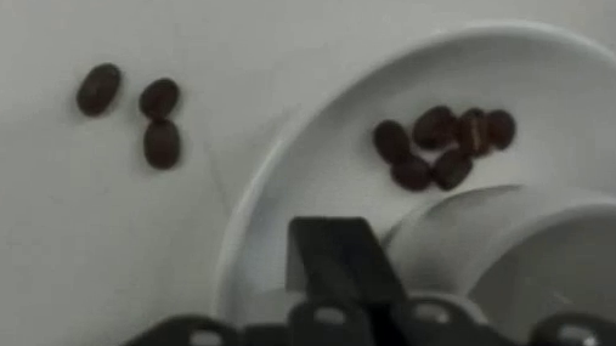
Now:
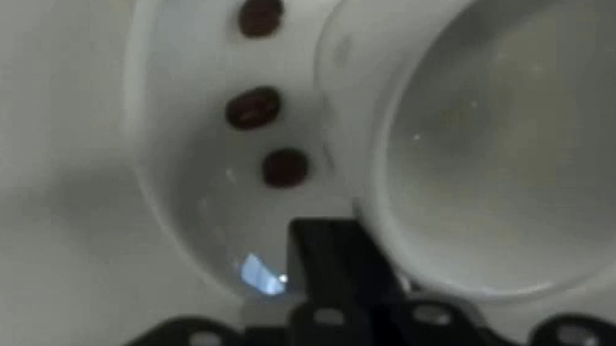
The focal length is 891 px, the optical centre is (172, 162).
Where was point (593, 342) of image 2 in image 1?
on the gripper
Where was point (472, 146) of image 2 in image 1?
out of view
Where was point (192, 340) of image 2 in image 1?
on the gripper
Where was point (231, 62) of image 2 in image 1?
hidden
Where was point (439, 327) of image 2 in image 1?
on the gripper
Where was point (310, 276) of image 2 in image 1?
on the gripper
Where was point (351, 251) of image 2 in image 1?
on the gripper
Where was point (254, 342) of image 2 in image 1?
on the gripper
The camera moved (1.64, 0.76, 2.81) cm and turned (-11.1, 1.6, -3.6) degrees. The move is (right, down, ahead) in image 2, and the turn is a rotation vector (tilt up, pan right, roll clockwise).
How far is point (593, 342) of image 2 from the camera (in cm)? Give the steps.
Same point in image 1: it moves with the camera, so can't triangulate
Estimated depth ≈ 11.8 cm
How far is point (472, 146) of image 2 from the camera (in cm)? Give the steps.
Same point in image 1: out of view, so can't triangulate
Estimated depth ≈ 19.4 cm
